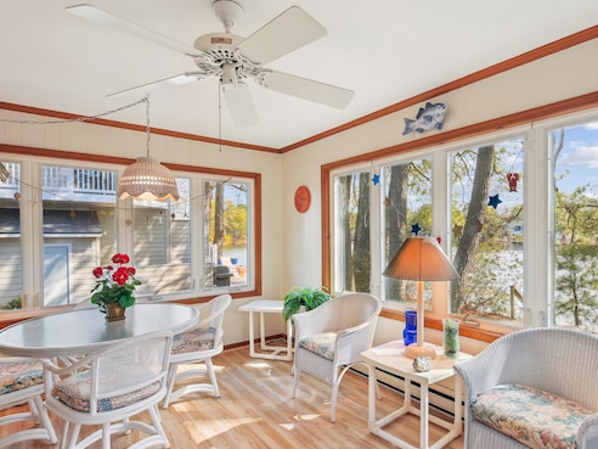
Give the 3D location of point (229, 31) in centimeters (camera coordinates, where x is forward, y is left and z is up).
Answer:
(192, 36, 102)

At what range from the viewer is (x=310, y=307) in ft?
11.6

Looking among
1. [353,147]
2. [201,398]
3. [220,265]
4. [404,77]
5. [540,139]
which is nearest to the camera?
[540,139]

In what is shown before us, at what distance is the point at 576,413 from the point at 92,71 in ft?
11.5

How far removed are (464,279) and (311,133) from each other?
91.9 inches

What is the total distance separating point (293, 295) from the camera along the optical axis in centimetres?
364

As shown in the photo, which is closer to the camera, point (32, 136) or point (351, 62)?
point (351, 62)

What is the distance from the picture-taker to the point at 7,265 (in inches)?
131

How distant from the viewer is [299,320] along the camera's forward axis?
291cm

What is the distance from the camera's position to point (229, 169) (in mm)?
4410

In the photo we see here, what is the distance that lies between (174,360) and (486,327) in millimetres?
2301

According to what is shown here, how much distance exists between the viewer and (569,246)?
6.52ft

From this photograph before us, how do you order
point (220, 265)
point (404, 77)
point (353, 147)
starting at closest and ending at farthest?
point (404, 77), point (353, 147), point (220, 265)

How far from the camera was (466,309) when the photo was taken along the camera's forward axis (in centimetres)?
255

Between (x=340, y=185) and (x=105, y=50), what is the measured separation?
2.39 meters

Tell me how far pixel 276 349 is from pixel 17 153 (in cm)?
312

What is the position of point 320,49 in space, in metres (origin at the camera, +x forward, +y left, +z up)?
(2.16, -0.14, 1.07)

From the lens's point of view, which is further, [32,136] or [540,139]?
[32,136]

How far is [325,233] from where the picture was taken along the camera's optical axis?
3.97 meters

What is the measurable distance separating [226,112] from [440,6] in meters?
2.14

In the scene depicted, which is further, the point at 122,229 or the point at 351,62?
the point at 122,229

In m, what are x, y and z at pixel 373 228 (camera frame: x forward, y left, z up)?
(3.38, -0.74, -0.04)

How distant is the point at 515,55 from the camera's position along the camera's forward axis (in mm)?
2139
